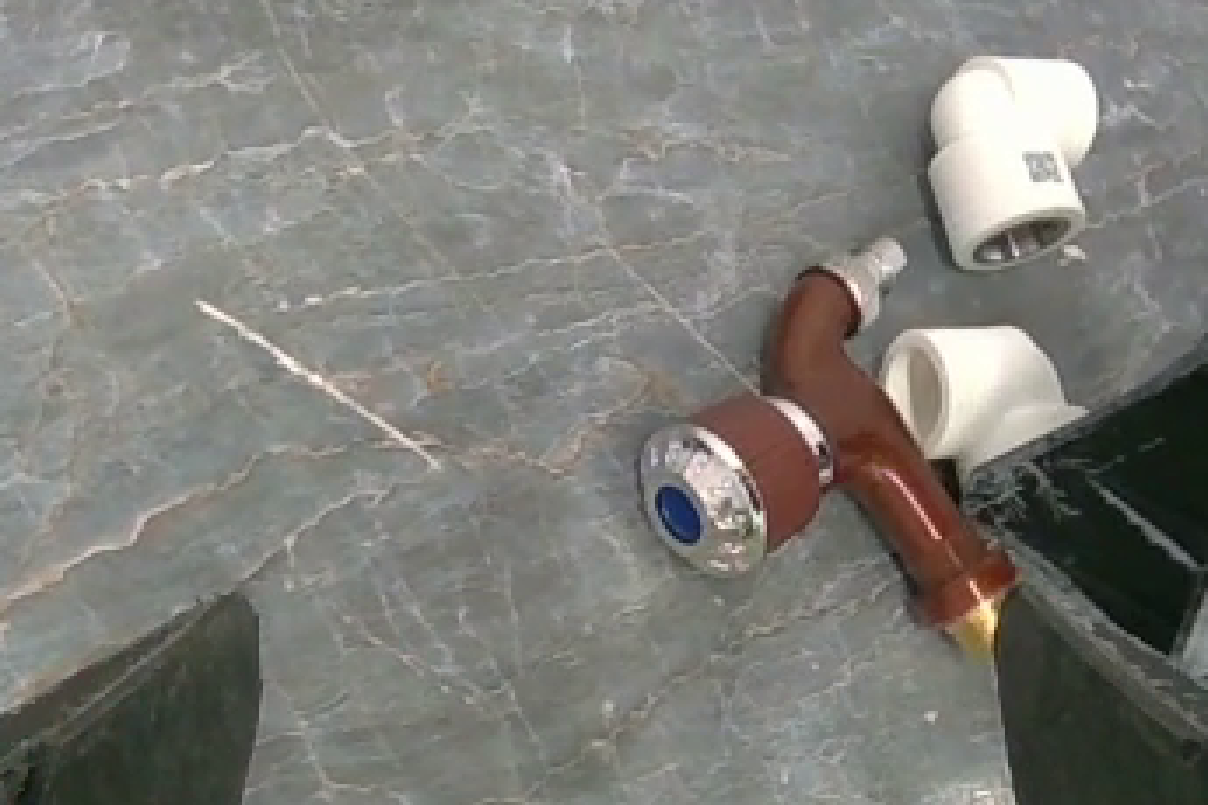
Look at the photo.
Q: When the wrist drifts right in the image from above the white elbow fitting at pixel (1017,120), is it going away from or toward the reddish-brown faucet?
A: away from
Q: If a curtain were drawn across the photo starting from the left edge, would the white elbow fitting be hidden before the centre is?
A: no
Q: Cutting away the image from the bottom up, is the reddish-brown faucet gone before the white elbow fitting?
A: yes
